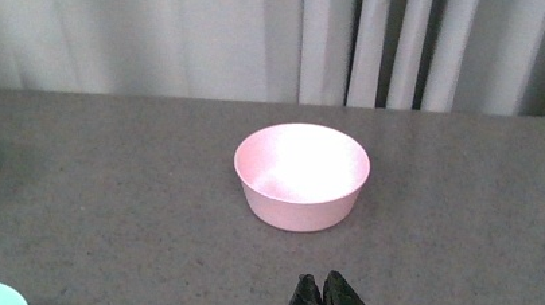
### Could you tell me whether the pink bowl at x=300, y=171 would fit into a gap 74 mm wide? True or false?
false

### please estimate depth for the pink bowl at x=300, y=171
525 mm

